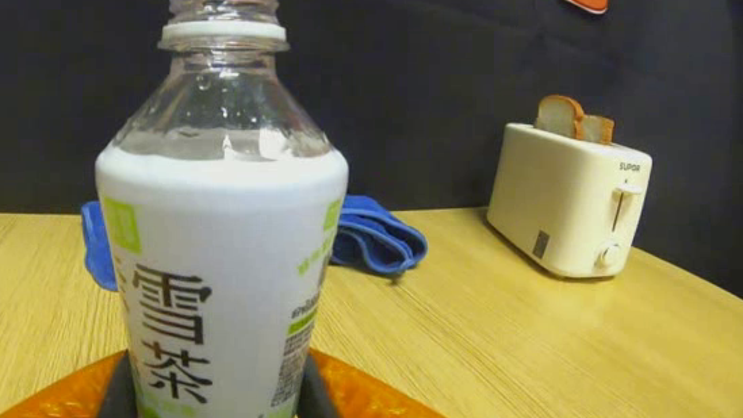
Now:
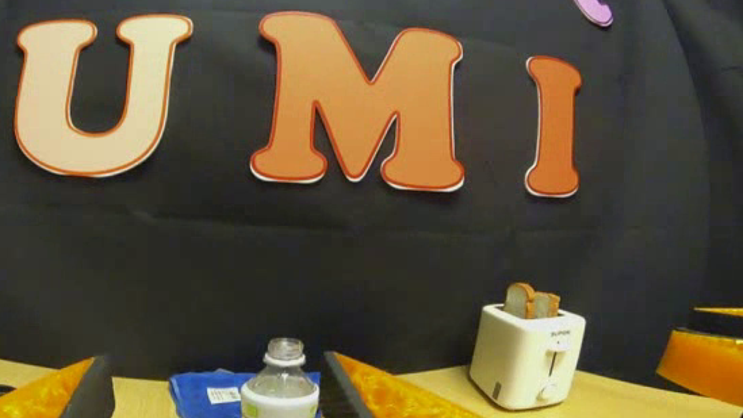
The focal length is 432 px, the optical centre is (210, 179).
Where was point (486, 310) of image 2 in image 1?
[514, 128]
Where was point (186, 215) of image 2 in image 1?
out of view
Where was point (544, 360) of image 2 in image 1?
[610, 204]
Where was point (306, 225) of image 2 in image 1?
out of view
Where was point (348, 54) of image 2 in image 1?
out of view
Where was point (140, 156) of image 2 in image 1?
out of view
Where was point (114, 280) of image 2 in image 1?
out of view
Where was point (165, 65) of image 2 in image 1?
out of view
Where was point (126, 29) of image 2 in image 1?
out of view
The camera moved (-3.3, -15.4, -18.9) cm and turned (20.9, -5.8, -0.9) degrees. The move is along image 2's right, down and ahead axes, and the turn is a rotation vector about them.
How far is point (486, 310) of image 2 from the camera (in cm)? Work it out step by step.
Same point in image 1: (514, 128)
Lens distortion: too large to triangulate
Depth ≈ 59.1 cm
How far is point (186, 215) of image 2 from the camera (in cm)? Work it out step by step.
Same point in image 1: out of view, so can't triangulate
Depth ≈ 63.2 cm
